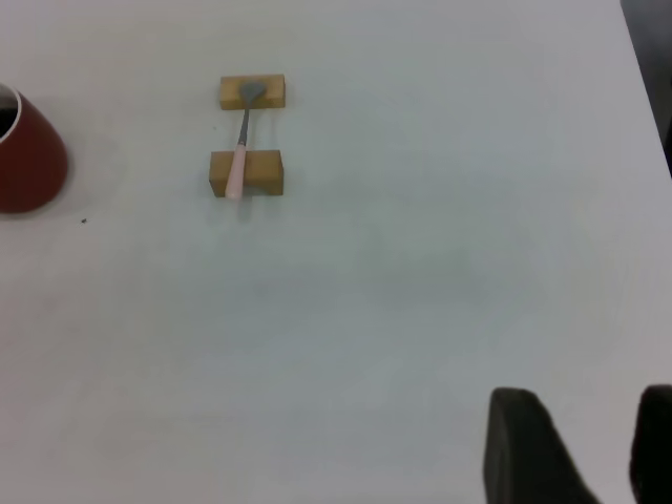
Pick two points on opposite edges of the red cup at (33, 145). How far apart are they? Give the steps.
True size: about 9.2 cm
Opposite edges: (33, 105), (33, 209)
Size in the image = 209 - 105 = 104 px
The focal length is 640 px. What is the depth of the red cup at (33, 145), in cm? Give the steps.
Distance from the camera = focal length * true size / size in the image = 640 * 9.2 / 104 = 56.6 cm
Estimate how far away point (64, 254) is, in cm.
55.6
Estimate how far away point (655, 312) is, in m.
0.51
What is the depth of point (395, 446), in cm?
47.3
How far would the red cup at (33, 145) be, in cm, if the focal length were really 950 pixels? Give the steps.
Distance from the camera = focal length * true size / size in the image = 950 * 9.2 / 104 = 84.0 cm
